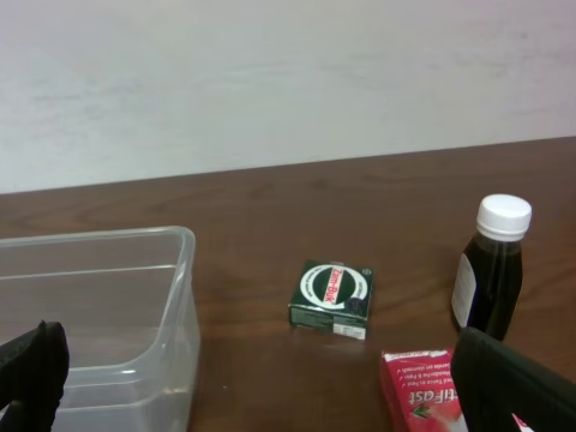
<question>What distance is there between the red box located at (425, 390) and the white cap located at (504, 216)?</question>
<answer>Approximately 12.0 cm.</answer>
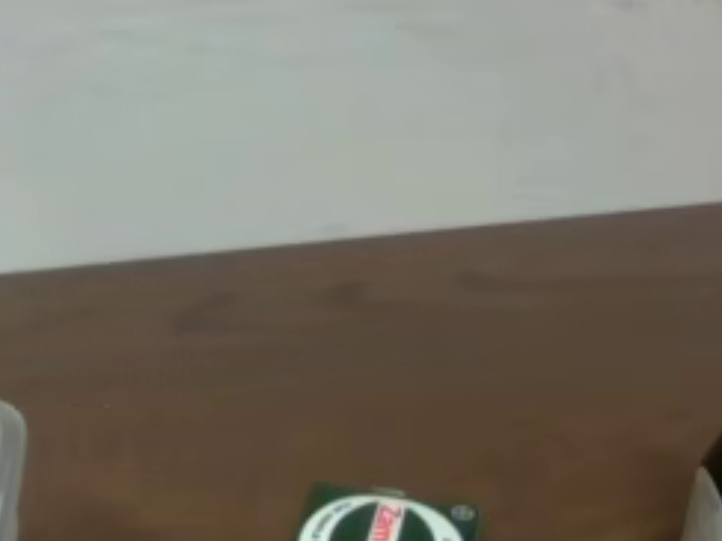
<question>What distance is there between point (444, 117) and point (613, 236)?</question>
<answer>Approximately 12.5 cm.</answer>
